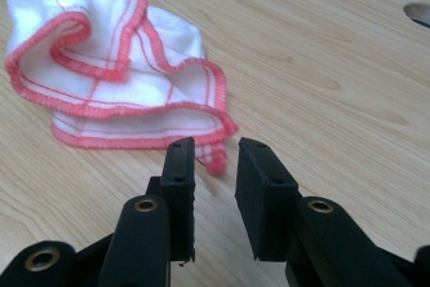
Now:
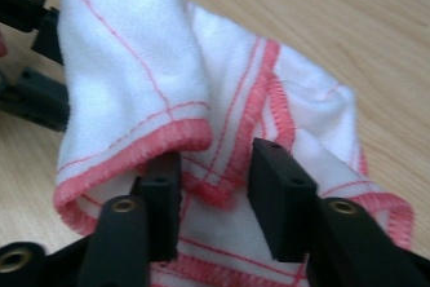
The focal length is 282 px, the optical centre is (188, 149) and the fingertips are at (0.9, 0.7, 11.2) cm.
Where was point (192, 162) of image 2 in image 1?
[96, 59]
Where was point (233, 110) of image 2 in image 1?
[117, 29]
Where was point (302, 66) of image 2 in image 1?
[168, 18]
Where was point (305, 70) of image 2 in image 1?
[170, 19]
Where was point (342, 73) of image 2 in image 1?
[202, 25]
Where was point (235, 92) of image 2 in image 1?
[118, 21]
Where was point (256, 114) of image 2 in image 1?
[133, 30]
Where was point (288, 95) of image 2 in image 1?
[158, 29]
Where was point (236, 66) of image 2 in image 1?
[118, 8]
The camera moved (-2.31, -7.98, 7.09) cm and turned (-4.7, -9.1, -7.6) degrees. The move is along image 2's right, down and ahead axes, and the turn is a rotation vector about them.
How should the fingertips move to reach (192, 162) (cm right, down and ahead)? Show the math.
Same point in image 1: (96, 59)
Lens distortion: small
Without the rotation = (96, 59) rotated by (4.7, 9.1, 7.6) degrees = (155, 28)
Shift in y = 28 − 162 = -134 px
Pixels from centre = 28 − 149 = -121 px
Depth = (focal length × move down − pixels from centre × move ahead) / shift = (282 × (-7.98) − (-121) × 7.09) / (-134) = (-2250.36 − (-857.89)) / (-134) = -1392.47 / (-134) = 10.4 cm
Right of the camera = (x − centre x) × depth / focal length = (192 − 188) × 10.4 / 282 = 0.1 cm
Down from the camera = (y − centre y) × depth / focal length = (162 − 149) × 10.4 / 282 = 0.5 cm
Offset = (right, down, depth) − fingertips = (0.1, 0.5, 10.4) − (0.9, 0.7, 11.2) = (-0.8, -0.2, -0.8) cm
Between the fingers? yes
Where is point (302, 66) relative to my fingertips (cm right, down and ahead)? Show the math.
Same point in image 1: (168, 18)
Lens distortion: small
Without the rotation = (168, 18) rotated by (4.7, 9.1, 7.6) degrees = (233, -11)
Shift in y = -11 − 66 = -77 px
Pixels from centre = -11 − 149 = -160 px
Depth = (focal length × move down − pixels from centre × move ahead) / shift = (282 × (-7.98) − (-160) × 7.09) / (-77) = (-2250.36 − (-1134.4)) / (-77) = -1115.96 / (-77) = 14.5 cm
Right of the camera = (x − centre x) × depth / focal length = (302 − 188) × 14.5 / 282 = 5.9 cm
Down from the camera = (y − centre y) × depth / focal length = (66 − 149) × 14.5 / 282 = -4.3 cm
Offset = (right, down, depth) − fingertips = (5.9, -4.3, 14.5) − (0.9, 0.7, 11.2) = (5.0, -5.0, 3.3) cm
Between the fingers? no
